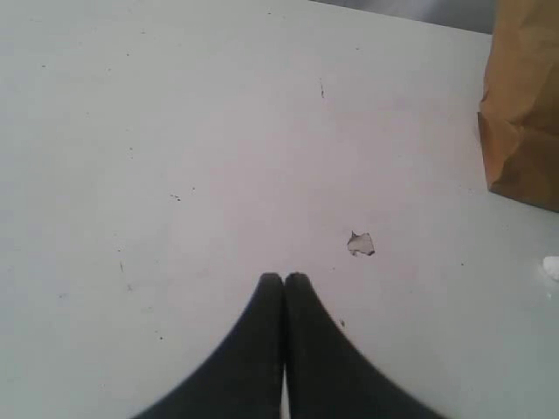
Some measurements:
Tell me the distance from the camera to pixel (265, 223). No need to be exact. Answer: About 12 inches.
I'm checking: pixel (302, 43) further than 50 inches from the camera? Answer: No.
Which one is closer to the lens, pixel (527, 178) or pixel (86, 407), in this image? Answer: Pixel (86, 407).
what is distance between pixel (265, 223) and pixel (302, 43)
No need to be exact. Answer: About 13 inches.
In three-dimensional space, how far apart are pixel (86, 407) and pixel (514, 403)? No need to be exact. Answer: About 9 inches.
pixel (194, 274) further from lens than pixel (88, 333) Answer: Yes.
Estimate the camera's range to pixel (514, 403). No need to be exact. Answer: About 10 inches.
